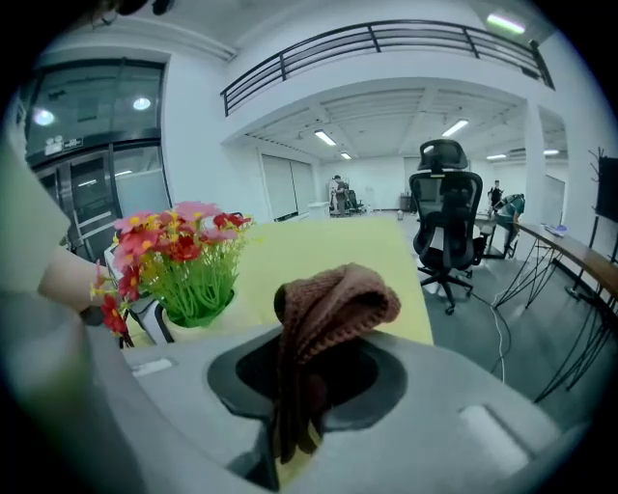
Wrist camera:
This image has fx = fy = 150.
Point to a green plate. I can't see the green plate here.
I need the actual distance from the spot at pixel 247,178 to the spot at pixel 232,166, not the on-screen one. (in centimeters) roughly 48 centimetres
How far does the office chair located at 443,217 lie from the point of view of this shot, in centimeters? roughly 76 centimetres
